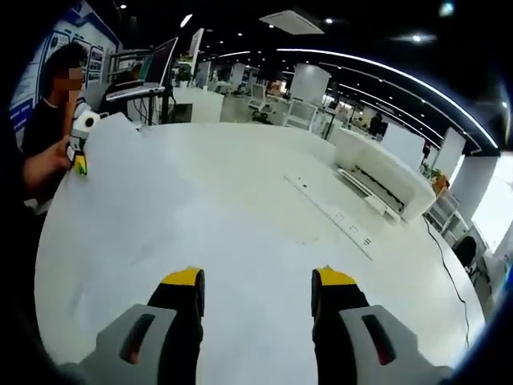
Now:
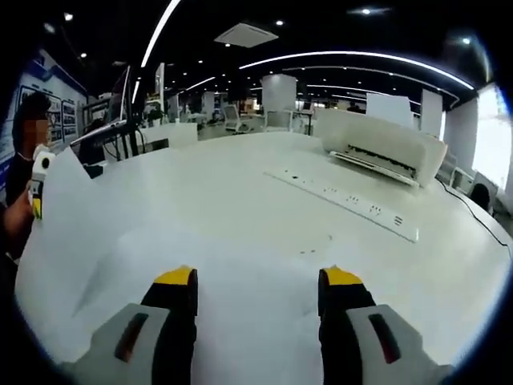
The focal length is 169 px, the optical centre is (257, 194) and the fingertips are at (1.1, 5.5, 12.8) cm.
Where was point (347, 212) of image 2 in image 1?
[333, 224]
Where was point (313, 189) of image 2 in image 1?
[314, 199]
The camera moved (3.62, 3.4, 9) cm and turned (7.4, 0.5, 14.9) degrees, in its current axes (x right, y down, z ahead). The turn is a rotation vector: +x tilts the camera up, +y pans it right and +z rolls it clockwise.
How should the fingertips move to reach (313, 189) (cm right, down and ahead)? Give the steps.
Same point in image 1: (314, 199)
Lens distortion: small
Without the rotation = (314, 199) rotated by (-7.4, -0.5, -14.9) degrees = (315, 206)
Parallax in y = 206 − 189 = 17 px
Pixels from centre = 206 − 194 = 12 px
Depth = (focal length × move down − pixels from centre × move ahead) / parallax = (169 × 3.4 − 12 × 9) / 17 = (574.6 − 108) / 17 = 466.6 / 17 = 27.4 cm
Right of the camera ≈ 9.6 cm
Down from the camera ≈ -0.8 cm
From the fingertips = (right, down, depth) − fingertips = (9.6, -0.8, 27.4) − (1.1, 5.5, 12.8) = (8.5, -6.3, 14.6) cm
Between the fingers? no
